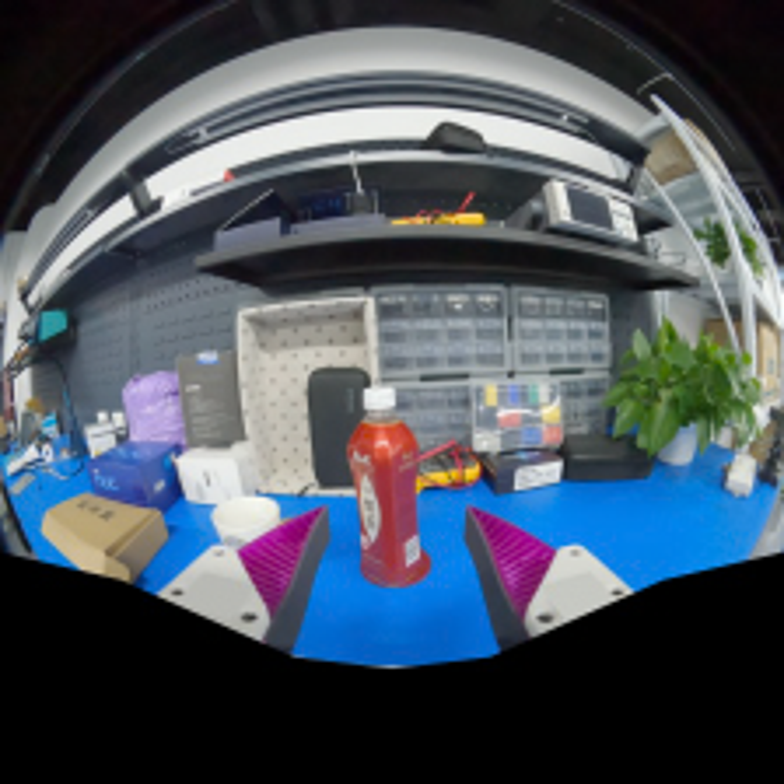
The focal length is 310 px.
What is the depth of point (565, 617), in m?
0.053
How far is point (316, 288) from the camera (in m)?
0.745
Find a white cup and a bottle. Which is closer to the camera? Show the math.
White cup: pixel (246, 519), depth ≈ 35.1 cm
Bottle: pixel (386, 488), depth ≈ 27.0 cm
Comparison: 27.0 < 35.1
Answer: bottle
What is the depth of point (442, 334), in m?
0.599
